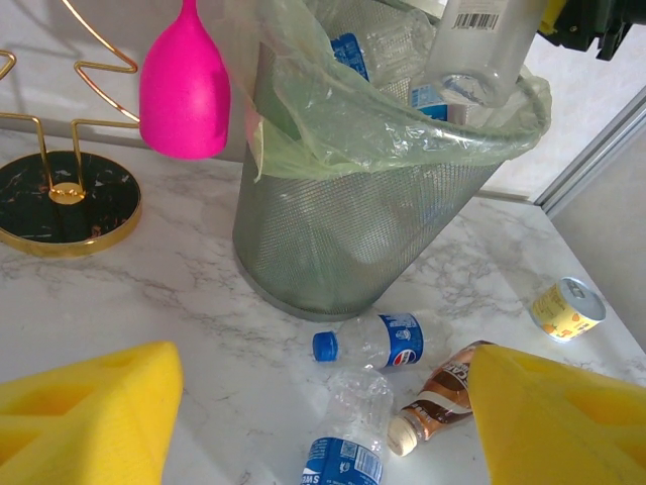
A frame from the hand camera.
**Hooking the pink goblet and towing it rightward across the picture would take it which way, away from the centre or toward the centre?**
Toward the centre.

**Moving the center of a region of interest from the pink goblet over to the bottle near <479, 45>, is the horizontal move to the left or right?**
Right.

